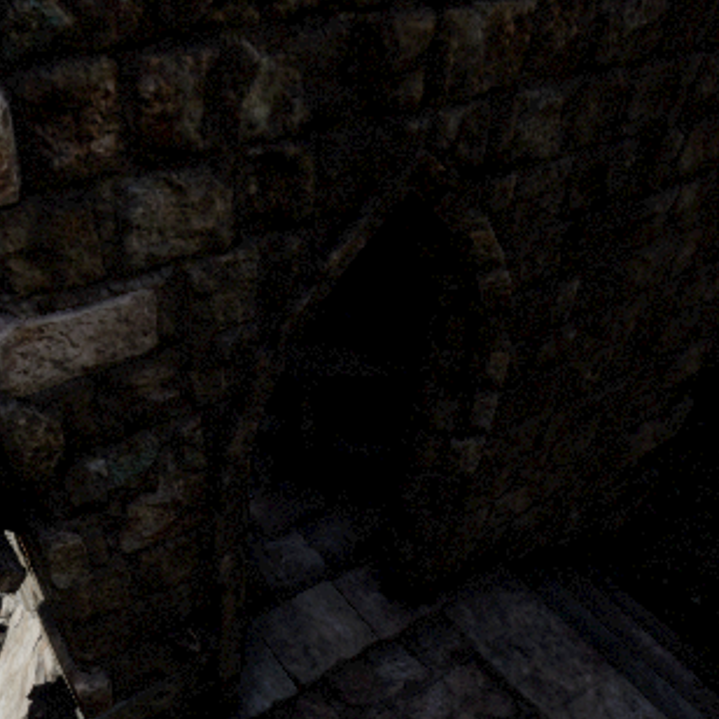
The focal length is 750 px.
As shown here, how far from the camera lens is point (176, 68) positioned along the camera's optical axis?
2.56 meters

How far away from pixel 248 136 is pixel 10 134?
3.11ft

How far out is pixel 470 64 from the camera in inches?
137

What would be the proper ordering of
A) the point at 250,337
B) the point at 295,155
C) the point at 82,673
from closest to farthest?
the point at 295,155
the point at 250,337
the point at 82,673

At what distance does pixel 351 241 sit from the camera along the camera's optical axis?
3491 millimetres

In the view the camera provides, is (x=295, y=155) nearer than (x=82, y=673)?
Yes

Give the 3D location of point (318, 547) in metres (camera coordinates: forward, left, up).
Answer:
(6.92, 0.43, -1.76)

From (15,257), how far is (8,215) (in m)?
0.16

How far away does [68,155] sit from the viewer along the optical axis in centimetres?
245

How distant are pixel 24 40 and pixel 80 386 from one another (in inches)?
53.2

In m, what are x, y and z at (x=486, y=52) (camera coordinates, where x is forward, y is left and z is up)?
(3.51, -0.51, 1.33)

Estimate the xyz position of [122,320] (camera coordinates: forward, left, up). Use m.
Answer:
(2.91, 0.97, 0.16)

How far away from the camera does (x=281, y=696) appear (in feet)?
18.3

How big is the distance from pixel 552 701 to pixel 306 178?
471cm

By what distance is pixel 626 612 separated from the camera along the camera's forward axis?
8.01 meters

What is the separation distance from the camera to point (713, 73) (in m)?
4.78

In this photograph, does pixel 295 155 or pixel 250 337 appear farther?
pixel 250 337

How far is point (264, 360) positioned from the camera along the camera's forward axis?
3524 millimetres

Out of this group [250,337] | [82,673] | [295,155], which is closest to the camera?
[295,155]

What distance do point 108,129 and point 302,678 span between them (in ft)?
15.2

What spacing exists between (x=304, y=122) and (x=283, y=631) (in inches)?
173

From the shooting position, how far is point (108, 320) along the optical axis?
287 cm
